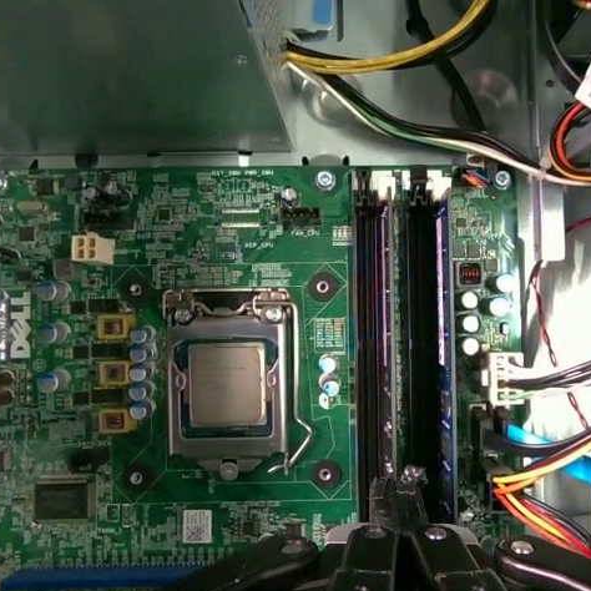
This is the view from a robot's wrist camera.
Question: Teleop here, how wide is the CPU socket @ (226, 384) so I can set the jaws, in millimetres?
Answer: The CPU socket @ (226, 384): about 48 millimetres.

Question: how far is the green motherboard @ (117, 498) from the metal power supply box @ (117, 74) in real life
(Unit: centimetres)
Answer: Around 15.6 centimetres.

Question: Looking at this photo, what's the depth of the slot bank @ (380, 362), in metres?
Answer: It's 0.197 metres away.

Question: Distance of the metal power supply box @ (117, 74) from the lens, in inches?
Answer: The camera is 5.6 inches from the metal power supply box @ (117, 74).

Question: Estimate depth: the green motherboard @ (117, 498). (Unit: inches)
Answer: About 7.7 inches.

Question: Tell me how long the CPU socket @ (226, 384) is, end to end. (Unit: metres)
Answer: It's about 0.074 metres long.

